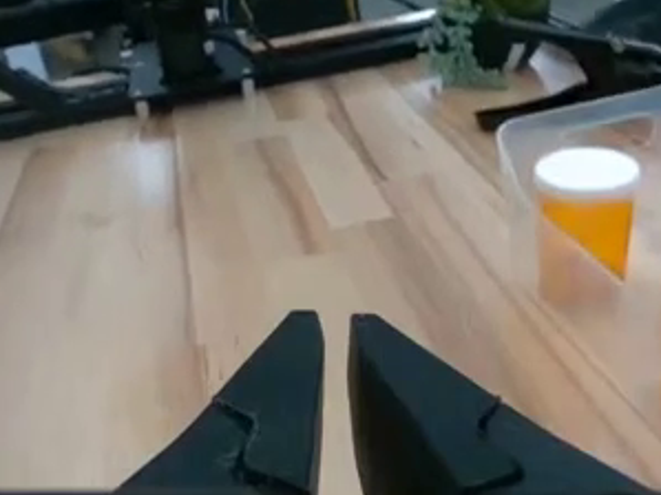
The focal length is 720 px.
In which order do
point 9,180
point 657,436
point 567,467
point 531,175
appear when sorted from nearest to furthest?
point 567,467 → point 657,436 → point 531,175 → point 9,180

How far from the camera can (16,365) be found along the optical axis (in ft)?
1.232

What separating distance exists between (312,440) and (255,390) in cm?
1.1

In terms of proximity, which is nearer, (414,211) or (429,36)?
(414,211)

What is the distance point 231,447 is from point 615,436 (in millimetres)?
271

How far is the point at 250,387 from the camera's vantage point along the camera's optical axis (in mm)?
78

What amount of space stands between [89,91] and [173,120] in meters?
0.105

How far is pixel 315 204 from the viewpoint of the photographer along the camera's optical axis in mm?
497

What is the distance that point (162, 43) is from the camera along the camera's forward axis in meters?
0.679

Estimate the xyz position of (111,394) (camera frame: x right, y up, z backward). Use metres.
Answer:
(-0.109, -0.073, -0.349)

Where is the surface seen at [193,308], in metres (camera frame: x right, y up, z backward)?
(-0.079, -0.034, -0.405)

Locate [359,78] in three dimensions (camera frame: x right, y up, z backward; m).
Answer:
(0.027, 0.170, -0.712)

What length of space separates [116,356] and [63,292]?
3.32 inches

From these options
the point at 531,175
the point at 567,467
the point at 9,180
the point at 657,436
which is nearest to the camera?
the point at 567,467

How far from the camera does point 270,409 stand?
0.073 meters

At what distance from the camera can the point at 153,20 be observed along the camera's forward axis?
26.24 inches

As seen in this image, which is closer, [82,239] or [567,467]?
[567,467]

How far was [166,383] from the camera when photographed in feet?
1.155

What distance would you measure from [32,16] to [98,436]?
2.647 ft

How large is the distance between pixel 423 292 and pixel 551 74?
0.346 metres

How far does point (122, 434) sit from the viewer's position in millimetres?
325

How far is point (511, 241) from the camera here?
0.422 meters

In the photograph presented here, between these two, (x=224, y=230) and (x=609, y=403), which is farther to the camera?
(x=224, y=230)
